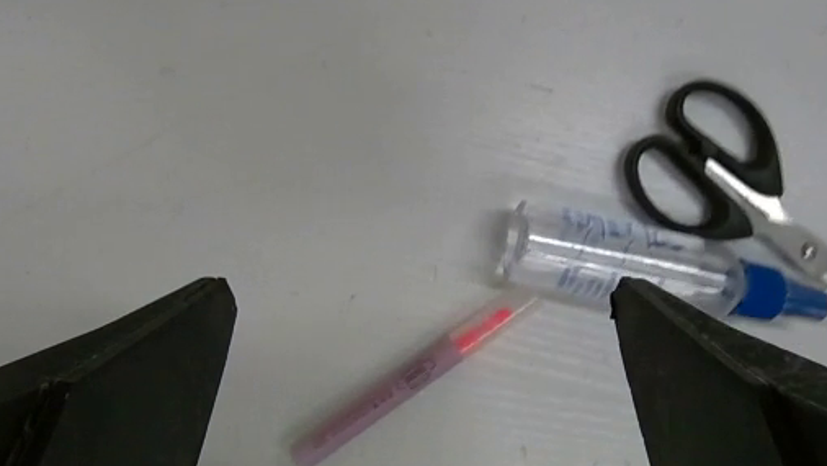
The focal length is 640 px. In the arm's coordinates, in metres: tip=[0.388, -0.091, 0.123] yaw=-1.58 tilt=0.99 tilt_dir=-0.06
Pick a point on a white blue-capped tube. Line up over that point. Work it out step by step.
White blue-capped tube: at (623, 259)
Where the gripper would land: (410, 288)
Offset right in the image ≈ 0.079 m
Offset up in the image ≈ 0.011 m
Image right, in the arm's axes = (cos(yaw), sin(yaw)) = (cos(-1.58), sin(-1.58)) = (-0.009, -1.000)
Image up, in the arm's axes = (-sin(yaw), cos(yaw)) = (1.000, -0.009)
Move = offset right * image right + offset up * image up = 0.079 * (-0.009, -1.000) + 0.011 * (1.000, -0.009) = (0.010, -0.079) m
Target = tip + move = (0.388, -0.091) + (0.010, -0.079) = (0.398, -0.170) m
Length of the move = sqrt(0.010^2 + (-0.079)^2) = 0.080 m
Lined up already (within 0.02 m)? 0.080 >= 0.02, so no
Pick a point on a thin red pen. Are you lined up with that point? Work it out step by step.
Thin red pen: at (411, 381)
Where the gripper would land: (410, 288)
Offset right in the image ≈ -0.001 m
Offset up in the image ≈ -0.036 m
Image right, in the arm's axes = (cos(yaw), sin(yaw)) = (cos(-1.58), sin(-1.58)) = (-0.009, -1.000)
Image up, in the arm's axes = (-sin(yaw), cos(yaw)) = (1.000, -0.009)
Move = offset right * image right + offset up * image up = -0.001 * (-0.009, -1.000) + (-0.036) * (1.000, -0.009) = (-0.036, 0.001) m
Target = tip + move = (0.388, -0.091) + (-0.036, 0.001) = (0.352, -0.090) m
Length of the move = sqrt((-0.036)^2 + 0.001^2) = 0.036 m
Lined up (within 0.02 m)? 0.036 >= 0.02, so no
